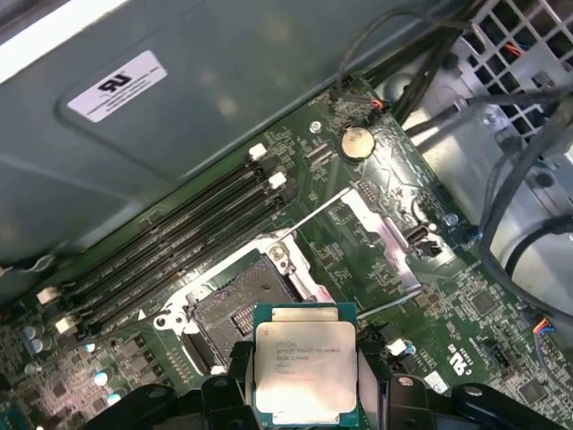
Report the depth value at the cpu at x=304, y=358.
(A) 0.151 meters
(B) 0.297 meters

(A) 0.151 meters

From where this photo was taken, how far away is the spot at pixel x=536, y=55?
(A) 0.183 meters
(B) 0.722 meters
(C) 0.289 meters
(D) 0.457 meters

(A) 0.183 meters

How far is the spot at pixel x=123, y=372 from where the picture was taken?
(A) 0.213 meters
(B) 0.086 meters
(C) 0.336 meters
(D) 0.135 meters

(A) 0.213 meters

